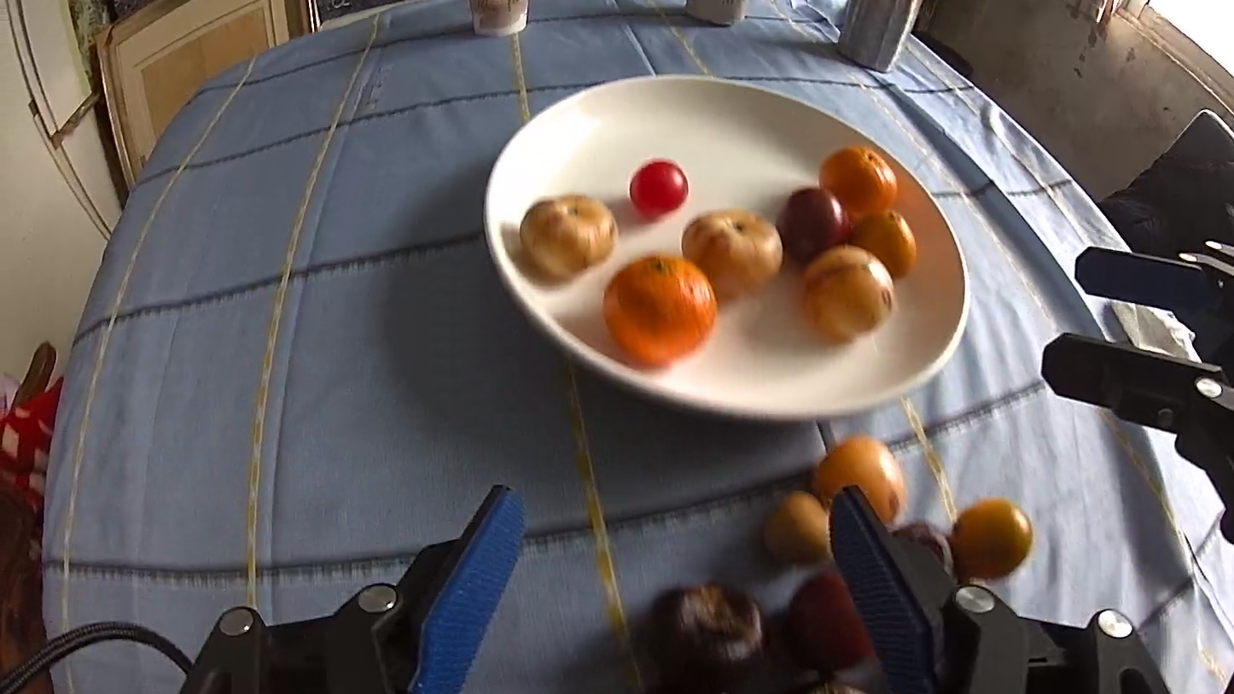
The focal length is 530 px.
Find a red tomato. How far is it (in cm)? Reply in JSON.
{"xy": [656, 186], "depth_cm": 25.7}
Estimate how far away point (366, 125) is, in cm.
31.9
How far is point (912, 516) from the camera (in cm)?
21.1
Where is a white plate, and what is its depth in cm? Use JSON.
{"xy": [747, 143], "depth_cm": 32.7}
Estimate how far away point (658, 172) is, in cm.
25.7
